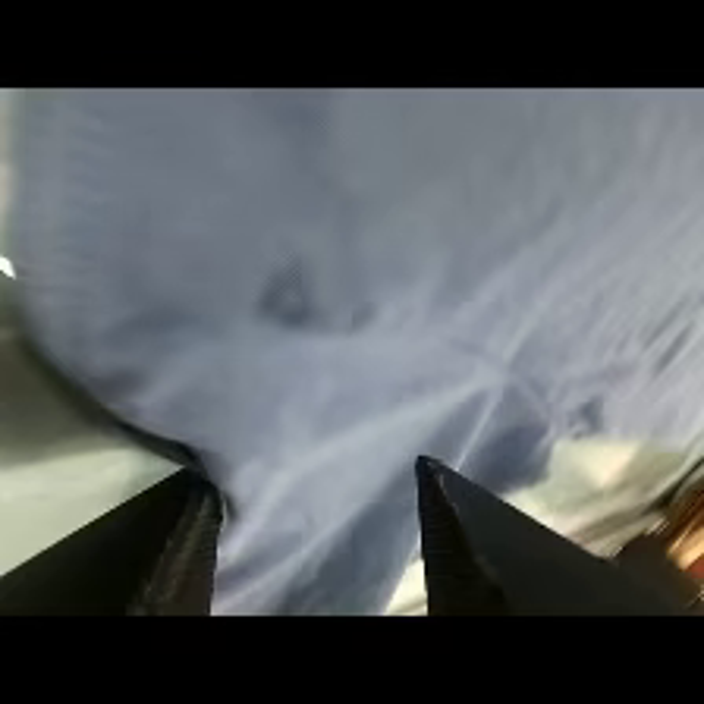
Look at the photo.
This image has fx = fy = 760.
From the lens, the surface at (557, 127) is about 16.1cm away.
Comparing the surface at (702, 237) with the surface at (557, 117), the nearer to the camera is the surface at (557, 117).
The z-distance from the camera to the surface at (608, 127) is 17.3cm.
The depth of the surface at (611, 177) is 18.9cm.
